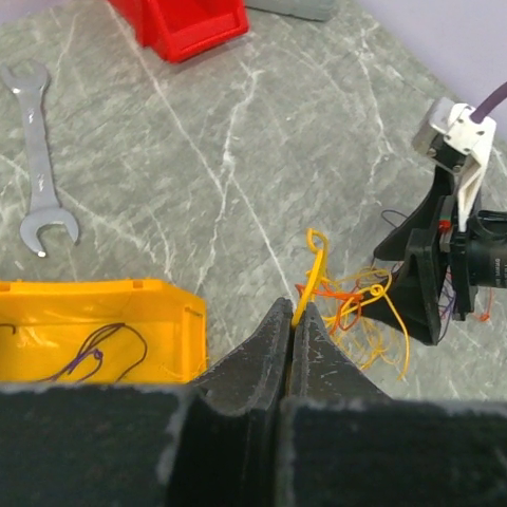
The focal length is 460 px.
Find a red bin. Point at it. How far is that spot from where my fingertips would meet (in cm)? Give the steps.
Where the fingertips would meet: at (299, 310), depth ≈ 14.9 cm
Red bin: at (180, 26), depth ≈ 55.2 cm
Forward = object depth - fingertip depth = 55.2 - 14.9 = 40.3 cm
Right of the fingertips ≈ -16.2 cm
Down from the fingertips ≈ -29.7 cm
Distance = sqrt(forward^2 + right^2 + down^2) = sqrt(40.3^2 + (-16.2)^2 + (-29.7)^2) = 52.6 cm
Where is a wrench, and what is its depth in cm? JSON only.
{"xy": [47, 213], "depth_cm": 41.8}
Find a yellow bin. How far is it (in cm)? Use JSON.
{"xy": [27, 332], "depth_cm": 37.7}
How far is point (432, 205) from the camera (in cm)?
37.3
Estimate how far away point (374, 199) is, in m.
0.560
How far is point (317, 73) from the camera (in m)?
0.617
